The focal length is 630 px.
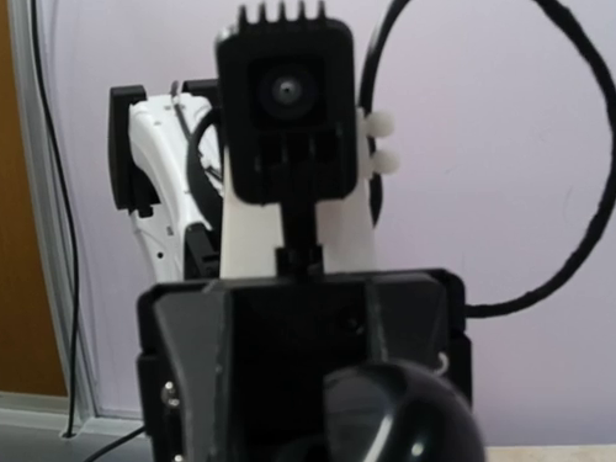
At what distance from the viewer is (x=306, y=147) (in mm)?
165

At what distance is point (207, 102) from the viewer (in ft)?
1.607

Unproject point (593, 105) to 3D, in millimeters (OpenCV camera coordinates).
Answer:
(311, -139, 644)

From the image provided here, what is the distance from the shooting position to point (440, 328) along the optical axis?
156mm

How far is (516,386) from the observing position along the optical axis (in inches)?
29.51

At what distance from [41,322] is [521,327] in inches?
45.64

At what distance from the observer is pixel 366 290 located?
170 millimetres

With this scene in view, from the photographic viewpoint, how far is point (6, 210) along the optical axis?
1.354 metres

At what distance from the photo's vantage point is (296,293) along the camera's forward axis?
174 mm

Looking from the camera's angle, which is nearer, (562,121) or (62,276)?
(562,121)

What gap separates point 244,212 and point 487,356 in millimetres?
619

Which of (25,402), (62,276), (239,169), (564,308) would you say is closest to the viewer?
(239,169)

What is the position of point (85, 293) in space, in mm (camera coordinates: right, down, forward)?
(-290, 80, 793)

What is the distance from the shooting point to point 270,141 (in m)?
0.163

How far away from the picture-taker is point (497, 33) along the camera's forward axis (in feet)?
2.090

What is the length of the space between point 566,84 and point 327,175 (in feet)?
1.858

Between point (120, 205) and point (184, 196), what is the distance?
14.7cm

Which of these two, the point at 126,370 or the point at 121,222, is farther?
the point at 126,370

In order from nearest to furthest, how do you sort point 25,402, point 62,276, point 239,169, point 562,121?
point 239,169, point 562,121, point 62,276, point 25,402

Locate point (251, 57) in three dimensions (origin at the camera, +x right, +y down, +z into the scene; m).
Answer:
(-0.014, -0.043, 0.153)

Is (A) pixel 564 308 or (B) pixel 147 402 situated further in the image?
(A) pixel 564 308

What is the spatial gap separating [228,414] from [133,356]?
729 mm

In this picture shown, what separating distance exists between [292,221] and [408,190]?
1.733 ft
